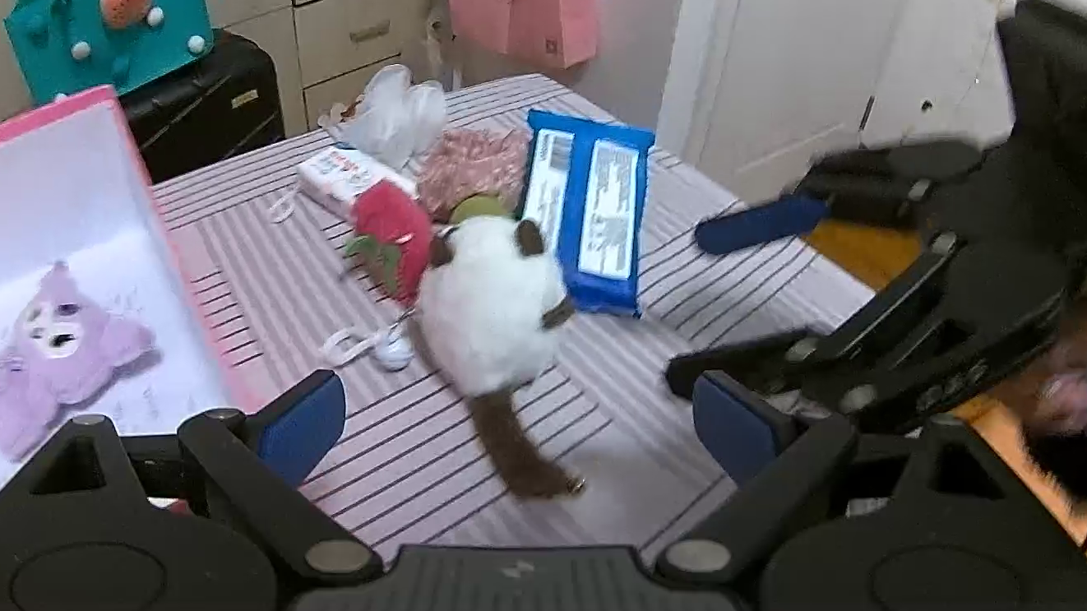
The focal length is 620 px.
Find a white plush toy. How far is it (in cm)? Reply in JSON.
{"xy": [491, 304], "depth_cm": 27.2}
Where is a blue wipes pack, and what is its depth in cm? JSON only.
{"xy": [587, 171], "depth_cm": 38.2}
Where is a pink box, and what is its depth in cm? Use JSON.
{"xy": [20, 189], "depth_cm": 29.1}
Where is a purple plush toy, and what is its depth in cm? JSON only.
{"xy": [66, 349], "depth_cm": 24.4}
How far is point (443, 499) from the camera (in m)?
0.255
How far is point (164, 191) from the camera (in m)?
0.406
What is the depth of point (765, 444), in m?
0.106
